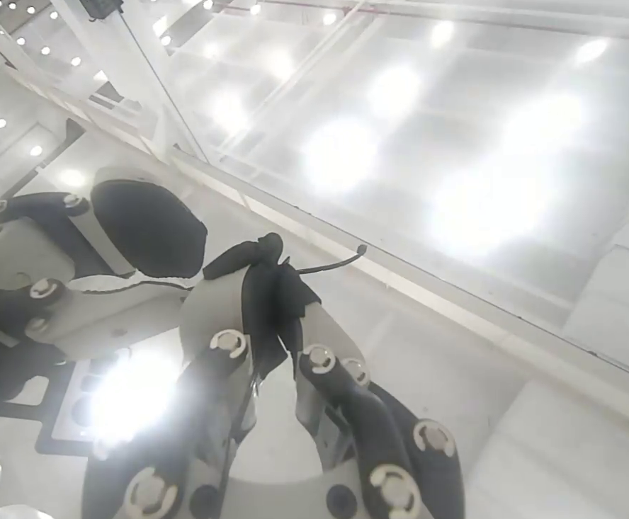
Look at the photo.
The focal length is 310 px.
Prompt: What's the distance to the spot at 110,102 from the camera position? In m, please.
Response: roughly 7.621 meters

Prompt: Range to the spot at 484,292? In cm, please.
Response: roughly 567.0 centimeters

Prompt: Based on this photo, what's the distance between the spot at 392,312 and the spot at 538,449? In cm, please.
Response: roughly 332.1 centimeters

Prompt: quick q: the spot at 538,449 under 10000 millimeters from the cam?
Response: yes

